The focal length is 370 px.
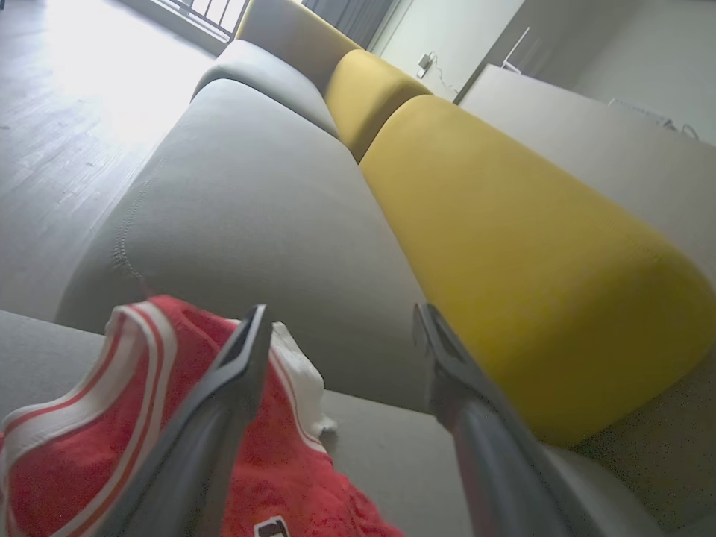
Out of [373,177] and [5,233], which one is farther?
[373,177]

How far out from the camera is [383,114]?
134.3 cm

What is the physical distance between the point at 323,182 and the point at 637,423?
2.554 feet

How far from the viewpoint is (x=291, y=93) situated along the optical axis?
4.671ft

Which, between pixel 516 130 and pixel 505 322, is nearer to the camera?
pixel 505 322

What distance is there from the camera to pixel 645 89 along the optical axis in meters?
1.088

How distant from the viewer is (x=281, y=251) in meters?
0.544

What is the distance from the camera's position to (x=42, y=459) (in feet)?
0.527

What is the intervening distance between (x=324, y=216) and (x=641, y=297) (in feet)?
1.719

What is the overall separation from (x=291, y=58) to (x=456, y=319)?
1.894 meters

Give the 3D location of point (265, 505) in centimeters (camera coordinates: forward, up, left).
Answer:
(22.8, -14.9, 5.8)

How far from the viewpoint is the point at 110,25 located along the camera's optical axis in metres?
1.775

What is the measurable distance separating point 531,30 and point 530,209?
3.764 feet

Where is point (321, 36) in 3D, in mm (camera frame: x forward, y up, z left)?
(1944, 1280, 198)

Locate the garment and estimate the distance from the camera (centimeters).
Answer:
(86, 448), 16.7 centimeters

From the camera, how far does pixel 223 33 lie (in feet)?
8.021

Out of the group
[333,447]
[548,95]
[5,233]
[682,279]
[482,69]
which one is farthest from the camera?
[482,69]

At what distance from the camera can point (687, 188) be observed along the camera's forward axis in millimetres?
740
